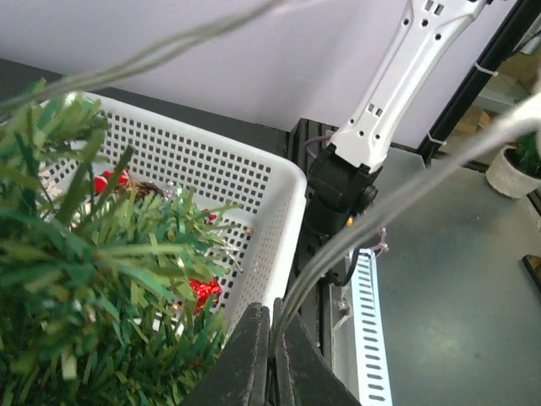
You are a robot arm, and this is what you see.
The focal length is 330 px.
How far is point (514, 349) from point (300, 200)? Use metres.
approx. 0.365 m
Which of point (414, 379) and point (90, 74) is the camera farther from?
point (90, 74)
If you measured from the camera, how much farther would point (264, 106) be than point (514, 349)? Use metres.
approx. 0.280 m
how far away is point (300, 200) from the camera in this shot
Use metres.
approx. 0.399 m
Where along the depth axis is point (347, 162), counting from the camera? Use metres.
approx. 0.396 m
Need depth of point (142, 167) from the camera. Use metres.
approx. 0.480 m
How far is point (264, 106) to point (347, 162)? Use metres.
approx. 0.387 m
